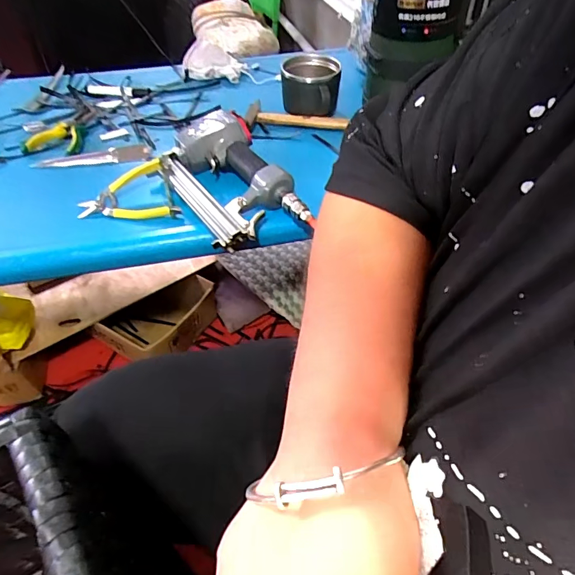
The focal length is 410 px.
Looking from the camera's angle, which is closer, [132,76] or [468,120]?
[468,120]

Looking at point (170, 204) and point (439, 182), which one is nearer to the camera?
point (439, 182)

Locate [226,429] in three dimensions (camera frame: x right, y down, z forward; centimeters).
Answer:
(-5.4, 12.7, 36.8)

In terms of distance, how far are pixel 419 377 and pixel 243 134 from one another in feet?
1.778

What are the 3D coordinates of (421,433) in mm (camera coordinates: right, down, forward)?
(56, 61, 174)

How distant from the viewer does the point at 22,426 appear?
242 mm

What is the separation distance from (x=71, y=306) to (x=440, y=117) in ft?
3.119

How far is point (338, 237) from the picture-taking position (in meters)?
0.257

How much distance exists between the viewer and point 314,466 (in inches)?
6.84

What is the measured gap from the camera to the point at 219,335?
1.057 metres

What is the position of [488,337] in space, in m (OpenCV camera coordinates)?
(0.081, 0.020, 0.166)

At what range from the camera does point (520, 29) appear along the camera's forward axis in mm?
185

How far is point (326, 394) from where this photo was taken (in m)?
0.187

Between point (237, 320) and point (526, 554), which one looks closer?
point (526, 554)

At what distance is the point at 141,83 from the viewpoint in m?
0.873

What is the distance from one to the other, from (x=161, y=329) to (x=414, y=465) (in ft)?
3.177

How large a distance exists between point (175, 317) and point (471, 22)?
0.878 metres

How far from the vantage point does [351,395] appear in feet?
0.605

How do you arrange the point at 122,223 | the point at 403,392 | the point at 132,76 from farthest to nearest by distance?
the point at 132,76 → the point at 122,223 → the point at 403,392

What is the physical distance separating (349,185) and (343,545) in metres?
0.206

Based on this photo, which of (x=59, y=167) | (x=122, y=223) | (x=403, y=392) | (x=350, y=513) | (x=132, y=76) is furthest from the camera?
(x=132, y=76)

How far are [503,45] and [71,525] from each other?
0.313 m

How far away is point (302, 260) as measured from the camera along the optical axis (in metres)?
1.042
